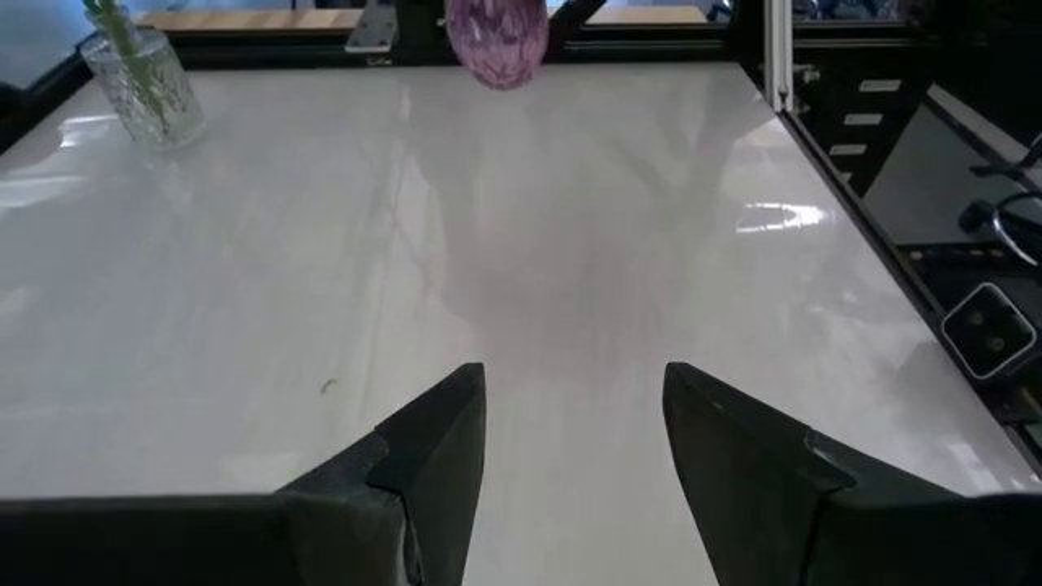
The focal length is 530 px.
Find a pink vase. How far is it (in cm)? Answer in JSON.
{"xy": [497, 26], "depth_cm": 29.1}
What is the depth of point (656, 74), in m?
0.575
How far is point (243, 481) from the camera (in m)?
0.264
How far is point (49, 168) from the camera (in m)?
0.450
